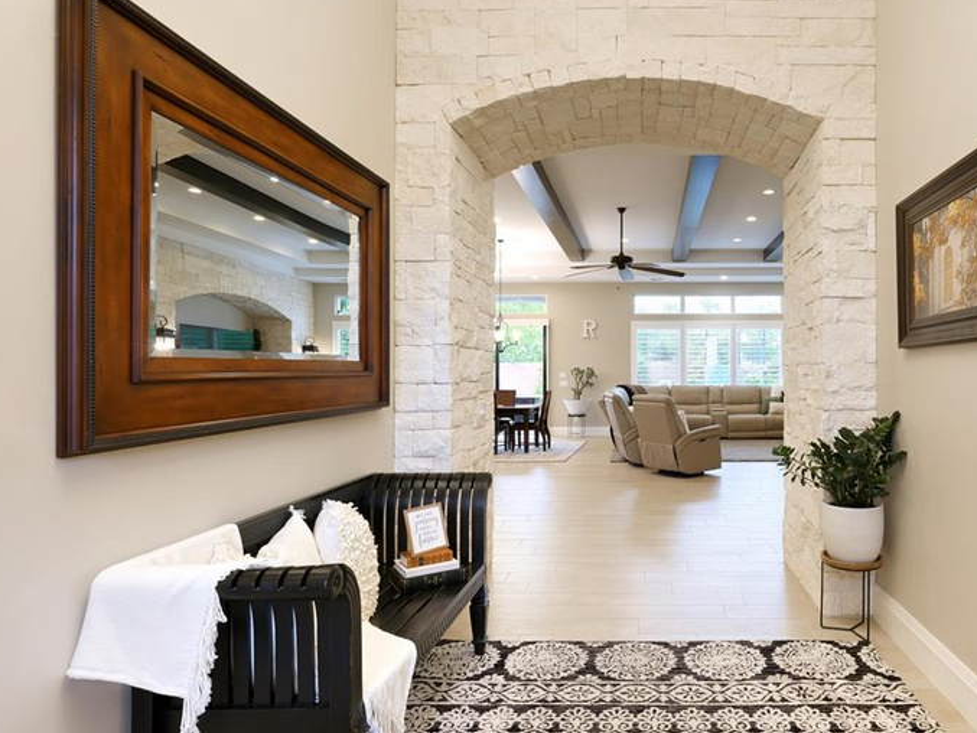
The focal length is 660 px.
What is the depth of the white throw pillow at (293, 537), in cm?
205.5
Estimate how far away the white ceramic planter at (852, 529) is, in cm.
292.4
